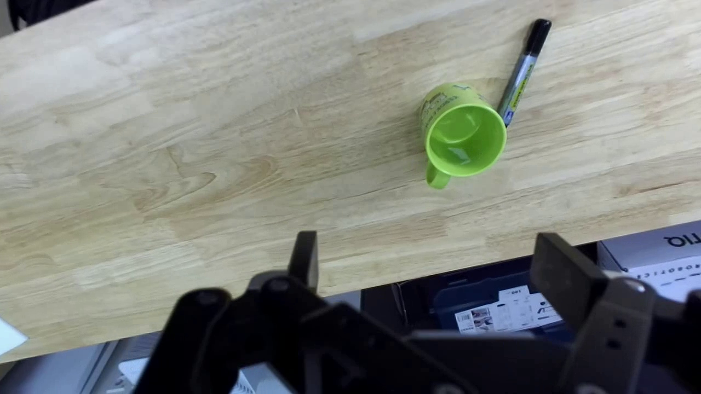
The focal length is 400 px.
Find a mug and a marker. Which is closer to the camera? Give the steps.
Mug: at (463, 129), depth ≈ 51.7 cm
Marker: at (541, 25), depth ≈ 45.1 cm
Comparison: 45.1 < 51.7
Closer: marker
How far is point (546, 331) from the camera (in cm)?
100.8
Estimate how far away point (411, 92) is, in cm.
50.6
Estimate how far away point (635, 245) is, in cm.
83.7
